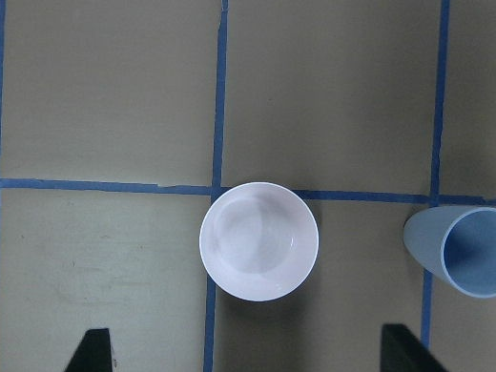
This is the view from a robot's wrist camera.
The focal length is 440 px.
The blue cup @ [461, 242]: left or right of the hand? Answer: Right.
i need the depth for the blue cup @ [461, 242]
(in centimeters) Answer: ~46.2 cm.
